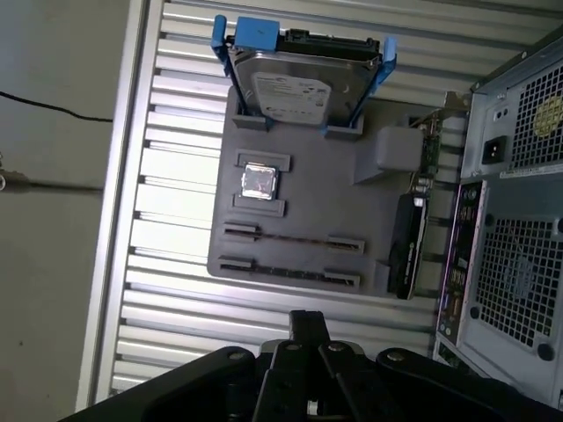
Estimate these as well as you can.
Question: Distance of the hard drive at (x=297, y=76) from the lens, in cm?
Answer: 24.6 cm.

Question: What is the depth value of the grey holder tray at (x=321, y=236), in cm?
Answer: 36.8 cm.

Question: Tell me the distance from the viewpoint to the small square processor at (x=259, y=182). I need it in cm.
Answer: 35.7 cm.

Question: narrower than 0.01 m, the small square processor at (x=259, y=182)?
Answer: No.

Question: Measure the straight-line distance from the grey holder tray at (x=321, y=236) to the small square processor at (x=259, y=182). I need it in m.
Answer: 0.087 m.

